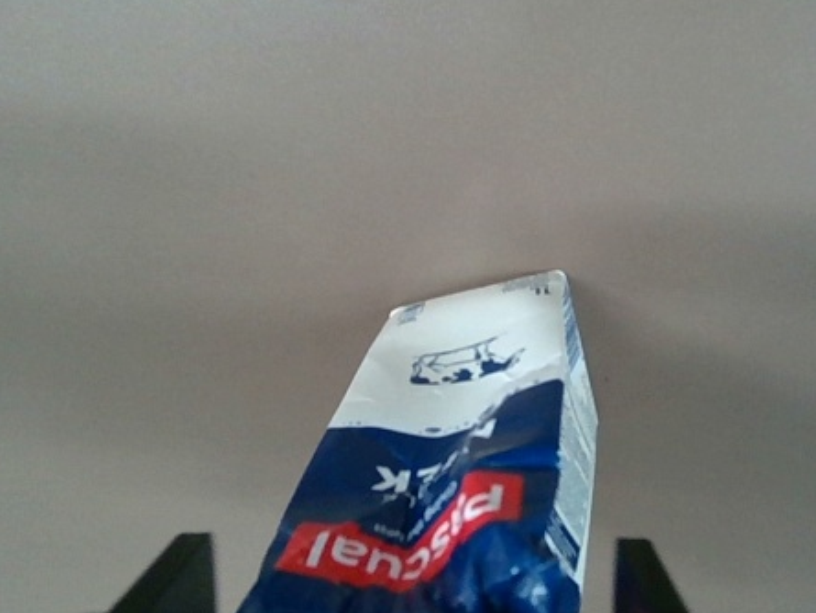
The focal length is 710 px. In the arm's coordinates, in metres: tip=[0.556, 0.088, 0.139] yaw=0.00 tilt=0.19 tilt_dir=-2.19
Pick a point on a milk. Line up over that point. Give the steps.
Milk: pixel (446, 500)
Going straight down, the gripper lands at: (477, 348)
Offset right in the picture: about 0.007 m, ignoring height (the point only appears left of the landing spot because of the viewpoint)
Offset up in the picture: about 0.019 m, ignoring height (the point only appears below the landing spot because of the viewpoint)
Picture right, in the arm's axes = (cos(yaw), sin(yaw)) = (cos(0.00), sin(0.00)) = (1.000, 0.000)
Picture up, in the arm's axes = (-sin(yaw), cos(yaw)) = (0.000, 1.000)
Move = offset right * picture right + offset up * picture up = 0.007 * (1.000, 0.000) + 0.019 * (0.000, 1.000) = (0.007, 0.019) m
Goal = tip + move = (0.556, 0.088) + (0.007, 0.019) = (0.563, 0.107) m
Distance to move = sqrt(0.007^2 + 0.019^2) = 0.02025 m
Already lined up (within 0.02 m)? 0.02025 >= 0.02, so no
